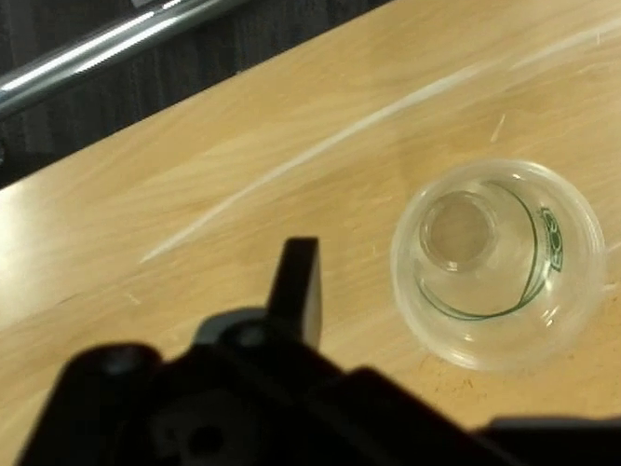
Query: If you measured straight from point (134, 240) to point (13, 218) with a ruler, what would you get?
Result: 0.073 metres
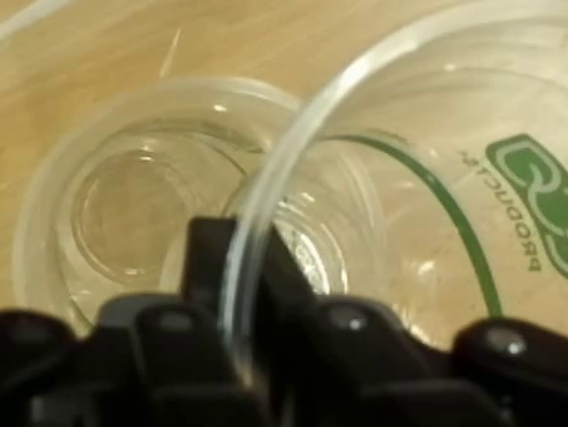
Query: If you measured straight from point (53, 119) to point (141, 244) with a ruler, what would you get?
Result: 0.060 metres
